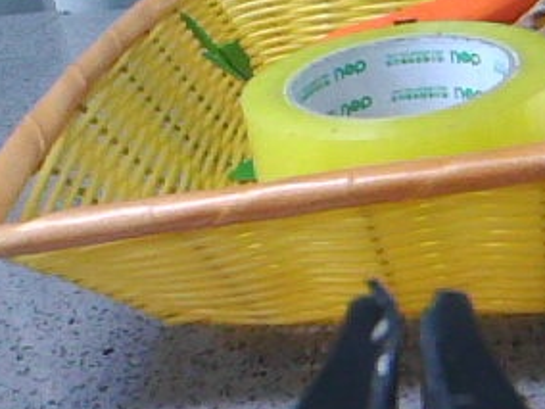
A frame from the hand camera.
d_depth(the spot at (398, 267), the spot at (455, 302)): 14.0 cm.
deeper of the spot at (519, 206) and the spot at (116, 60): The spot at (116, 60).
the spot at (165, 237) or the spot at (14, 321) farther away: The spot at (14, 321).
measured depth of the spot at (400, 204): 22.1 cm.
Distance (the spot at (116, 60), the spot at (14, 321)): 10.8 cm.
Euclidean distance the spot at (398, 267) to the spot at (400, 204): 3.0 cm.
the spot at (519, 206) to the spot at (455, 302) straight line: 11.9 cm.
